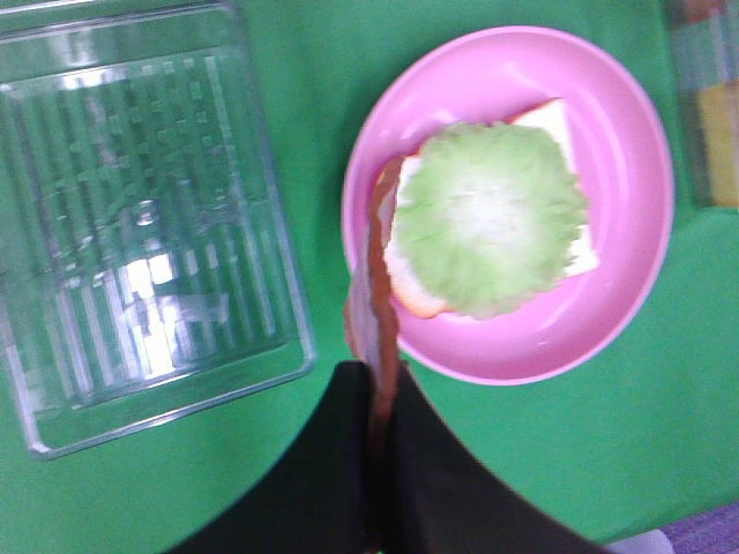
- the point at x=480, y=493 depth estimate: 0.071 m
- est. distance the point at x=626, y=528 to the point at x=224, y=193: 0.356 m
- more remote of the point at x=626, y=528 and the point at x=49, y=264: the point at x=626, y=528
- the point at x=224, y=193 distance to camera: 0.321 m
